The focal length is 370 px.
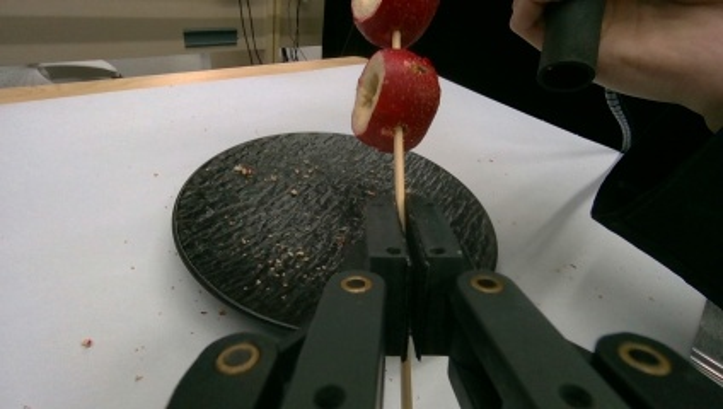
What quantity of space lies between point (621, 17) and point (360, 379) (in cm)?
20.4

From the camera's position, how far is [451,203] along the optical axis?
28.1 cm

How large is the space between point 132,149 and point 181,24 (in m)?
1.30

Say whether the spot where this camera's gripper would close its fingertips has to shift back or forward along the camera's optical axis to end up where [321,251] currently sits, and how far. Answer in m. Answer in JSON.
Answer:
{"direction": "forward", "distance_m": 0.116}

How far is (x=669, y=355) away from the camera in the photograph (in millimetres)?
56

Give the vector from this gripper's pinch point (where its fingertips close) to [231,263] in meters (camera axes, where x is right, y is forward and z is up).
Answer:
(-0.080, 0.086, -0.024)

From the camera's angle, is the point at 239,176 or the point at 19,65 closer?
the point at 239,176

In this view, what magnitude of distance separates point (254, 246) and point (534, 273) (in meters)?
0.19

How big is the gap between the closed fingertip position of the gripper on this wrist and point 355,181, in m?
0.19

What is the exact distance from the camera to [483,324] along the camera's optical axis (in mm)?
60

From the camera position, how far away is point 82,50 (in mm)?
1256

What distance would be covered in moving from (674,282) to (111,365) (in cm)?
36.0

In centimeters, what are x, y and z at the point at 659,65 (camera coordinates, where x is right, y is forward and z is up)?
(12.7, 15.7, 6.0)

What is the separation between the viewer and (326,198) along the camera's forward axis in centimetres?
27.5

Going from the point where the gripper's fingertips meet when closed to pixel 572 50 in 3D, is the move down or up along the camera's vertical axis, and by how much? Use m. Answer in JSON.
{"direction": "up", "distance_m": 0.074}

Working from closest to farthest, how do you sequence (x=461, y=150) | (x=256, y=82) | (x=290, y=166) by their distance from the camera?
(x=290, y=166) < (x=461, y=150) < (x=256, y=82)

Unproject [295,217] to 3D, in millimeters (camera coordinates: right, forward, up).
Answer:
(-45, 252, -8)

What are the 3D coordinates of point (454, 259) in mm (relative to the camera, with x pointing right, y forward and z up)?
(19, 76, -11)

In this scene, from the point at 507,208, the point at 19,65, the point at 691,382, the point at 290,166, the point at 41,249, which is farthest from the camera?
the point at 19,65

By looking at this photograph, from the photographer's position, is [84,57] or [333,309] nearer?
[333,309]

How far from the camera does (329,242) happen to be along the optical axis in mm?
237

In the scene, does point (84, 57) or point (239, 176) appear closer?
point (239, 176)

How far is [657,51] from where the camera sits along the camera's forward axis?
157 millimetres

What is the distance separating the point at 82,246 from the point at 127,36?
4.625ft

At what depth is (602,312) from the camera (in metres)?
0.24

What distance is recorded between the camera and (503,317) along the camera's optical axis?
0.06m

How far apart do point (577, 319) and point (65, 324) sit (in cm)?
28.0
